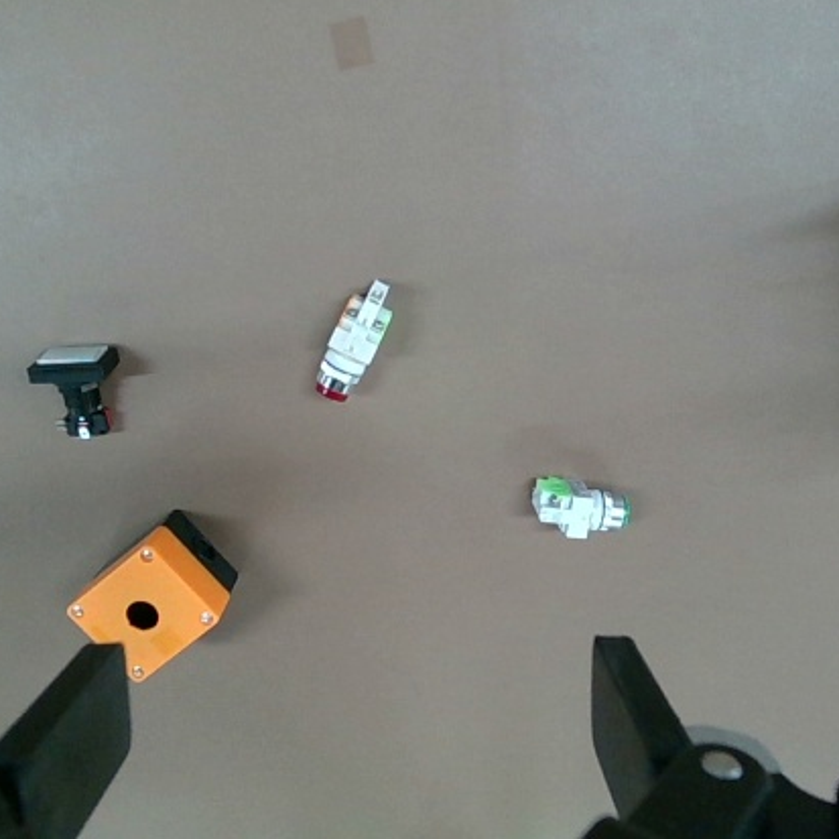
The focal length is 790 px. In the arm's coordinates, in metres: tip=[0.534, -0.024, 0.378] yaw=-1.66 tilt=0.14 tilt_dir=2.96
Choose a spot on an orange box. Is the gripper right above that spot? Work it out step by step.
Orange box: pixel (161, 596)
Going straight down, the gripper lands at: (406, 325)
Error right in the image ≈ -0.162 m
Error up in the image ≈ -0.165 m
Image right, in the arm's axes = (cos(yaw), sin(yaw)) = (cos(-1.66), sin(-1.66)) = (-0.089, -0.996)
Image up, in the arm's axes = (-sin(yaw), cos(yaw)) = (0.996, -0.089)
Move = error right × image right + error up × image up = -0.162 × (-0.089, -0.996) + (-0.165) × (0.996, -0.089) = (-0.150, 0.176) m
Goal = tip + move = (0.534, -0.024) + (-0.150, 0.176) = (0.384, 0.152) m
Length of the move = √((-0.150)² + 0.176²) = 0.231 m
Lined up (within 0.02 m)? 0.231 ≥ 0.02, so no
